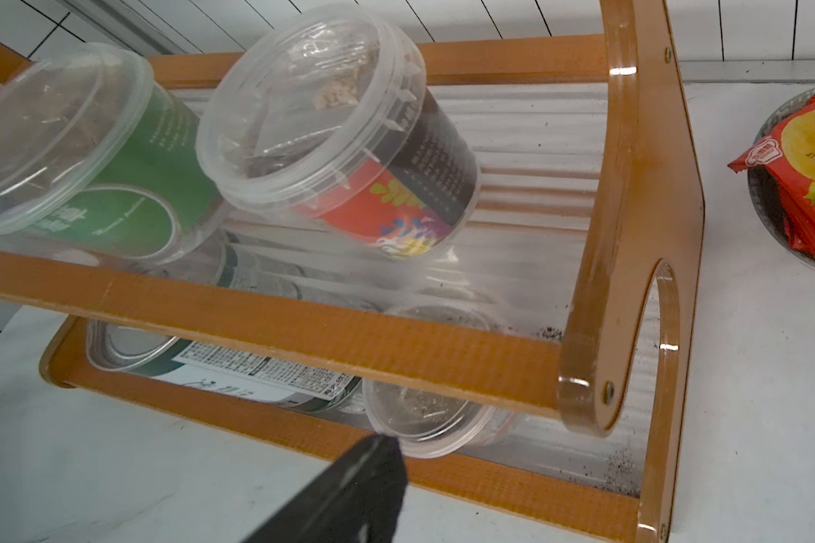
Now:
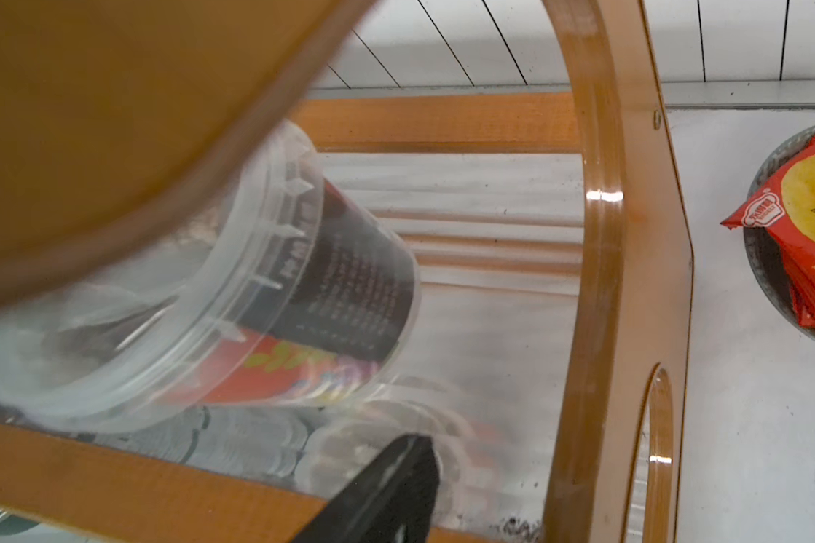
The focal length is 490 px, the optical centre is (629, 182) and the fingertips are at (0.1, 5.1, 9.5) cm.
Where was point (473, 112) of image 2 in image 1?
[521, 51]
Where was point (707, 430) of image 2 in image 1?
[712, 348]
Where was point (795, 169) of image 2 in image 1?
[795, 122]
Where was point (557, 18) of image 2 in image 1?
out of view
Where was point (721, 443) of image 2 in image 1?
[723, 359]
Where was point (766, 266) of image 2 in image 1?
[765, 202]
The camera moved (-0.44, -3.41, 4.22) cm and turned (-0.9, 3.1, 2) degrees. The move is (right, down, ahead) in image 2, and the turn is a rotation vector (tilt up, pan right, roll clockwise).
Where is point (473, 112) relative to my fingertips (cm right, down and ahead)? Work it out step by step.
Same point in image 1: (521, 51)
Lens distortion: small, but non-square pixels can throw off triangulation
Estimated depth ≈ 17.0 cm
Right of the camera = (x − centre x) × depth / focal length = (473 − 629) × 17.0 / 490 = -5.4 cm
Down from the camera = (y − centre y) × depth / focal length = (112 − 182) × 17.0 / 490 = -2.4 cm
From the fingertips = (right, down, depth) − fingertips = (-5.4, -2.4, 17.0) − (0.1, 5.1, 9.5) = (-5.5, -7.5, 7.5) cm
Between the fingers? no
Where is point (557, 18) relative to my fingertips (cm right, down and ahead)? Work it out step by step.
Same point in image 1: out of view, so can't triangulate
Estimated depth ≈ 9.4 cm
Right of the camera ≈ -1.4 cm
Down from the camera ≈ -2.9 cm
From the fingertips = (right, down, depth) − fingertips = (-1.4, -2.9, 9.4) − (0.1, 5.1, 9.5) = (-1.5, -8.0, -0.1) cm
Between the fingers? no
